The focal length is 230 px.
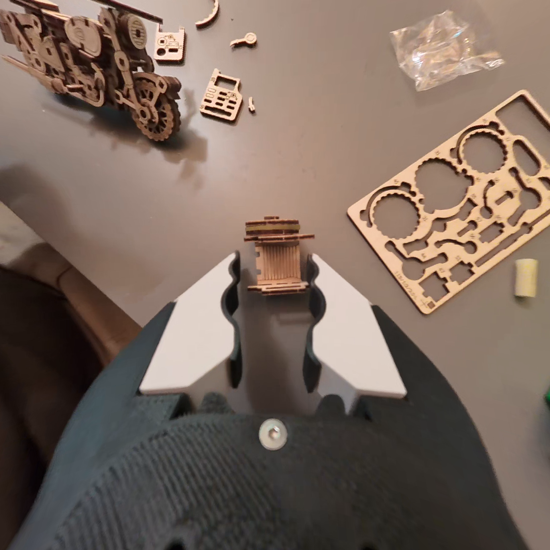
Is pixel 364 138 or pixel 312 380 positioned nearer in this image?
pixel 312 380

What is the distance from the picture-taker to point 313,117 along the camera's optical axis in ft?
0.575

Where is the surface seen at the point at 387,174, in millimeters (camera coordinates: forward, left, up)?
(170, -83, 74)

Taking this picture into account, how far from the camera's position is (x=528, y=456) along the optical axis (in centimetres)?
14.7

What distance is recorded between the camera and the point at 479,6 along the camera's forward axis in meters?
0.185

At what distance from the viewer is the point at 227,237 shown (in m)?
0.166

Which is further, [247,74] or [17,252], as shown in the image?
[17,252]

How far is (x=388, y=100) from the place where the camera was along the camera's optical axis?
0.579ft

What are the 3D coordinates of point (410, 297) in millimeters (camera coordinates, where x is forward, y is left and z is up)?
(156, -92, -15)

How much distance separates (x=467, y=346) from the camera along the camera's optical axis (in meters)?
0.156

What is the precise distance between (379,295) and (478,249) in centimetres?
7.6

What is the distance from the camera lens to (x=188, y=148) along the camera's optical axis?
17.3 centimetres

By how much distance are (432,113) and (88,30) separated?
231mm

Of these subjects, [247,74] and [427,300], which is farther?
[247,74]

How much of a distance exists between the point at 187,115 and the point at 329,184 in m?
0.121

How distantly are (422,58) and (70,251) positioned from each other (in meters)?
0.299

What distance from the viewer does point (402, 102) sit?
0.578 ft
